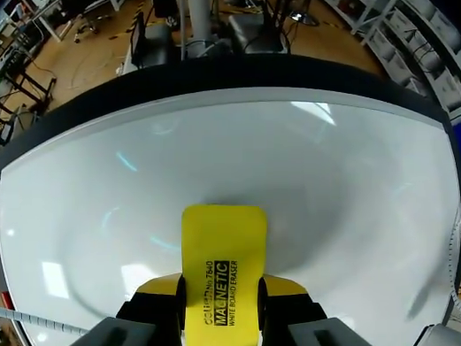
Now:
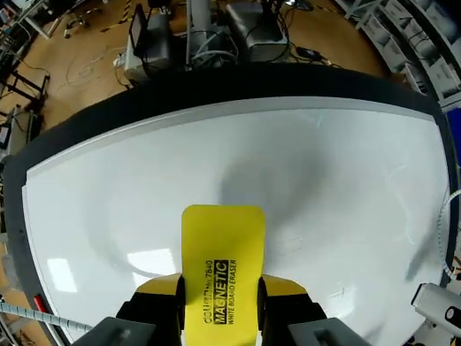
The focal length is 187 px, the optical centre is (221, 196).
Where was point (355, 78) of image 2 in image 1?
[356, 72]
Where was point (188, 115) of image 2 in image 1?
[129, 114]
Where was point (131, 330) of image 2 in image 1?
on the gripper
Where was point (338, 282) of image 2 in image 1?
hidden
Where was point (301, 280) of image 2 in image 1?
hidden
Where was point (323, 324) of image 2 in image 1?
on the gripper
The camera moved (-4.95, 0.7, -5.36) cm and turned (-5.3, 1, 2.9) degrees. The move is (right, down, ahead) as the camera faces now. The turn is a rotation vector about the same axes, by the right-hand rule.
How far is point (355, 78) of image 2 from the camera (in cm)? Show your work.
In image 1: (356, 72)
Lens distortion: too large to triangulate
Depth by eye ≈ 18.6 cm
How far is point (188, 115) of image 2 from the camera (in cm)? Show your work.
In image 1: (129, 114)
Lens distortion: too large to triangulate
Depth by eye ≈ 17.8 cm
